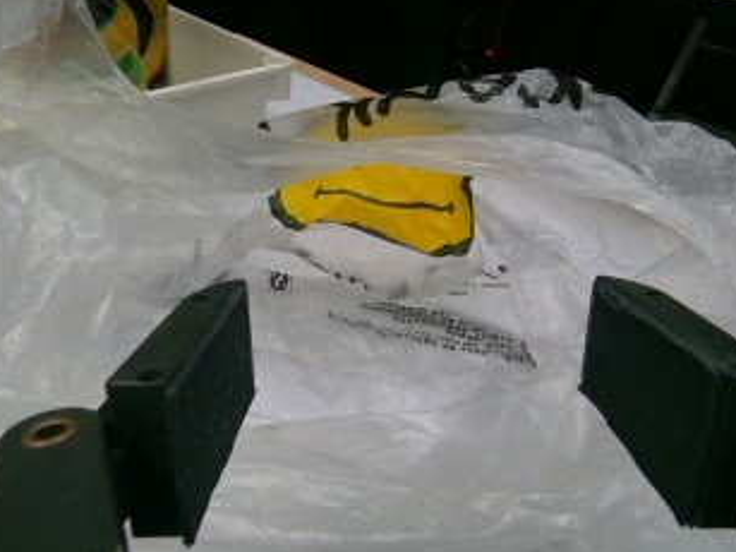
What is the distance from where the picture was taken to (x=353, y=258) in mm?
253

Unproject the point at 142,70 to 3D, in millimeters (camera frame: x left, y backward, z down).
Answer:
(165, -383, -151)

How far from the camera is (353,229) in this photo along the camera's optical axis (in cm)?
24.7

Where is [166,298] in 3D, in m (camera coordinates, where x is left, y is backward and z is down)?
(0.104, -0.271, 0.012)

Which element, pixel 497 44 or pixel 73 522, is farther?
pixel 497 44

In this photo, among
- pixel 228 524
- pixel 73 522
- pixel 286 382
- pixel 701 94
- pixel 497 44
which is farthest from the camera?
pixel 497 44

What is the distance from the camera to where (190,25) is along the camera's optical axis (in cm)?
40.0

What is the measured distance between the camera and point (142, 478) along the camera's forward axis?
0.214 feet

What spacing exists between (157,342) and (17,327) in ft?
0.704

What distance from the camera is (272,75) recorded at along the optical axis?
1.135 feet

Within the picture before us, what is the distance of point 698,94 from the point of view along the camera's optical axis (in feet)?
5.125

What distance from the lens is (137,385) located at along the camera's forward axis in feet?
0.204

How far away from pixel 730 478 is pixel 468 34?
213.0 cm

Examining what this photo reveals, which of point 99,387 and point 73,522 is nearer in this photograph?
point 73,522

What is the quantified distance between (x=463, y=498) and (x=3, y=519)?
0.623 feet

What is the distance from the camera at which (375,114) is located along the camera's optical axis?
216mm

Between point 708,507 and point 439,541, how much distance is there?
0.469 ft

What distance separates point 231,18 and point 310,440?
1.504 m

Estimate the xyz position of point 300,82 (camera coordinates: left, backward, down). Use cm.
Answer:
(7.3, -56.7, -21.0)

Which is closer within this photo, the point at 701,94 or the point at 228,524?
the point at 228,524

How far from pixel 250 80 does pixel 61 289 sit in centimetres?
16.9

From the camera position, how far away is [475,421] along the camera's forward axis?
0.776ft

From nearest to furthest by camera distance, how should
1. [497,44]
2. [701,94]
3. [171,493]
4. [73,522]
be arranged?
1. [73,522]
2. [171,493]
3. [701,94]
4. [497,44]
